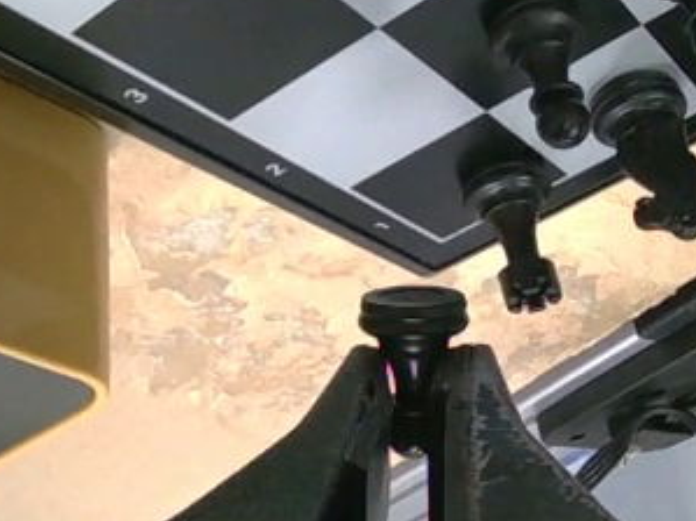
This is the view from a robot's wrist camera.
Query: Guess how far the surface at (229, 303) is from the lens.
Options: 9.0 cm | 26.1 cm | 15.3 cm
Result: 26.1 cm
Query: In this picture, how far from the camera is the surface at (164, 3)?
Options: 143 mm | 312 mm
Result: 143 mm
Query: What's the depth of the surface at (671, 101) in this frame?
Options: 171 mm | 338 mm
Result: 171 mm
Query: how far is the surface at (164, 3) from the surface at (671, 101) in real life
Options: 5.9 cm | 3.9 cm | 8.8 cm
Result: 8.8 cm
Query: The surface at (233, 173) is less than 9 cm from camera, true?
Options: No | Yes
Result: No
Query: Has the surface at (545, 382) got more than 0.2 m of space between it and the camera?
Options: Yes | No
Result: Yes
